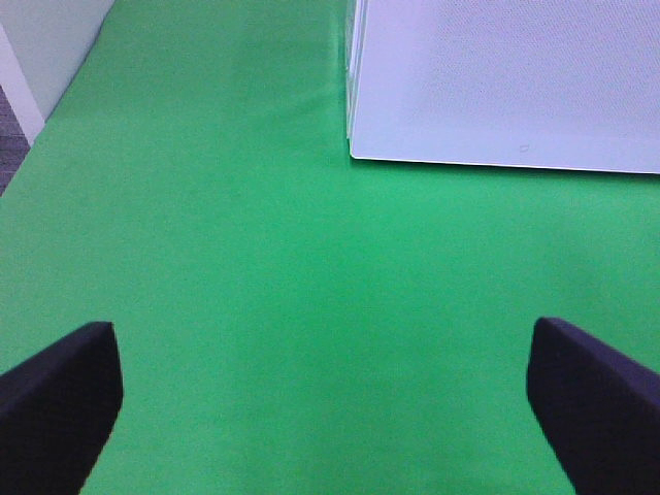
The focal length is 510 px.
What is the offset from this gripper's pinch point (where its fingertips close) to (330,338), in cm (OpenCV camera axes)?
(0.2, 5.8, 28.1)

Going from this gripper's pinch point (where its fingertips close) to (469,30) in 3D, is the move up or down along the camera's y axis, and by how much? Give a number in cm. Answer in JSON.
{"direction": "up", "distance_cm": 19.5}

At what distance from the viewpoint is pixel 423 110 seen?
48.7 cm

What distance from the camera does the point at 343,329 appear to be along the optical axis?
0.407 m

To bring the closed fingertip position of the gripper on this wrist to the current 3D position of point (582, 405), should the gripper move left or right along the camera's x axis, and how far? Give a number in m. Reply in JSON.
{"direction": "right", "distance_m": 0.050}

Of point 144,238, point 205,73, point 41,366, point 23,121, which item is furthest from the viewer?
point 205,73

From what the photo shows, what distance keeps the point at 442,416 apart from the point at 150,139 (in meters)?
0.407

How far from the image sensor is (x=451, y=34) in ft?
1.420

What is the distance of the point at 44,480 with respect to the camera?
0.297 feet

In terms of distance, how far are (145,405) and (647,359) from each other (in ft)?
1.240

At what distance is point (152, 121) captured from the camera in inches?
22.79

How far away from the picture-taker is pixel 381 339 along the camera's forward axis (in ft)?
1.320

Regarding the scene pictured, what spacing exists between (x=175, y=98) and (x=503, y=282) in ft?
1.386

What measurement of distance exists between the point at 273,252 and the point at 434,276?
0.144 m

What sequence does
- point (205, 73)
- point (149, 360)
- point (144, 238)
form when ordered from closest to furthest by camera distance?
1. point (149, 360)
2. point (144, 238)
3. point (205, 73)

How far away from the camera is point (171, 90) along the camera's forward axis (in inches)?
24.38

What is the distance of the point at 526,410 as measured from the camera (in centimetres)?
36.8

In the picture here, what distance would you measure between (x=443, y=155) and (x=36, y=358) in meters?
0.471

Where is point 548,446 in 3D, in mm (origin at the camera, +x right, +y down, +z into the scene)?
(151, 152, 352)

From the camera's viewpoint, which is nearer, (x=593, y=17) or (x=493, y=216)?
(x=593, y=17)

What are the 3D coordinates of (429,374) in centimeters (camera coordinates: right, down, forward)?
(7.6, 11.3, 38.4)

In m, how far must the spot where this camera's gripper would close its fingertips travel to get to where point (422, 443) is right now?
0.266

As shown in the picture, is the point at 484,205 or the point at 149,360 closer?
the point at 149,360

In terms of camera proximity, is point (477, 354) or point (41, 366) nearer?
point (41, 366)

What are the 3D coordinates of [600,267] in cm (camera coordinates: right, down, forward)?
(24.2, 3.8, 45.6)

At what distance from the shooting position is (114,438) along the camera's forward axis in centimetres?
34.8

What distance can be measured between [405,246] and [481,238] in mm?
72
